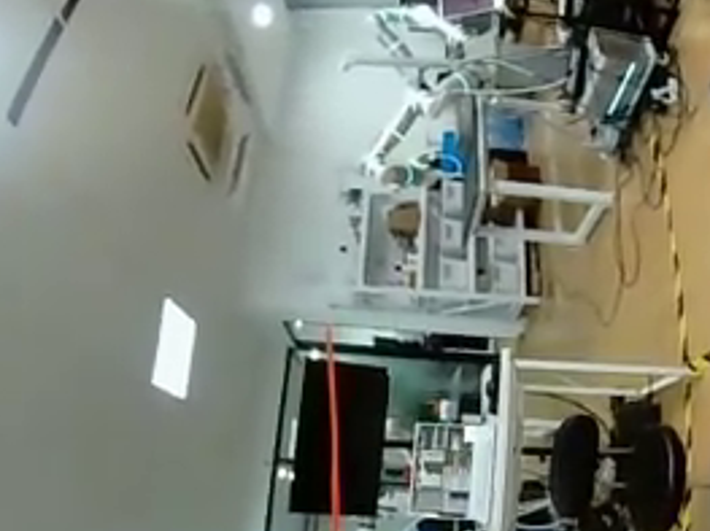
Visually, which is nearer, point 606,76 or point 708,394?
point 708,394

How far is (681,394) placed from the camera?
6.141ft

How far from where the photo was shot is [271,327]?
577.3cm

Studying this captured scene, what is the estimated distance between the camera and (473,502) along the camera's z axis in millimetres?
1902

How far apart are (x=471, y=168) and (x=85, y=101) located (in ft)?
6.65

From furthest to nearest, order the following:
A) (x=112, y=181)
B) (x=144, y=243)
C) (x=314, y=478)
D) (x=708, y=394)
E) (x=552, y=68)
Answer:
(x=144, y=243) → (x=112, y=181) → (x=552, y=68) → (x=314, y=478) → (x=708, y=394)

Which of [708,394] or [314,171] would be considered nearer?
[708,394]

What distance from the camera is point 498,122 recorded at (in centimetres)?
535.3

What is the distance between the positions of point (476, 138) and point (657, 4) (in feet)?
4.04

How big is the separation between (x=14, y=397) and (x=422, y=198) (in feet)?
12.27

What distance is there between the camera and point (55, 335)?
7.685 feet

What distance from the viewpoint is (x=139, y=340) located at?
3202 millimetres

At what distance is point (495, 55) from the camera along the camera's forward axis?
8.711 ft

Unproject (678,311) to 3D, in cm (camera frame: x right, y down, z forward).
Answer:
(127.8, 14.9, 198.2)

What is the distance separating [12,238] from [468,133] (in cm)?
235.4

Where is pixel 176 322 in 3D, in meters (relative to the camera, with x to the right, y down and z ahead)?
(-1.210, 0.371, 3.724)

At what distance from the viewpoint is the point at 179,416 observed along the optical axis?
379.0 cm

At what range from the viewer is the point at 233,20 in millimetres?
4265

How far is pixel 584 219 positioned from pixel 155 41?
9.034 ft

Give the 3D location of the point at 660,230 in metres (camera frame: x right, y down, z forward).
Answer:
(1.323, -0.182, 2.225)

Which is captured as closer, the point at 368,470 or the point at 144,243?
the point at 368,470

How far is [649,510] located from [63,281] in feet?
8.24

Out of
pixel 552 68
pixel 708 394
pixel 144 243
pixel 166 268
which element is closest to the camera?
pixel 708 394
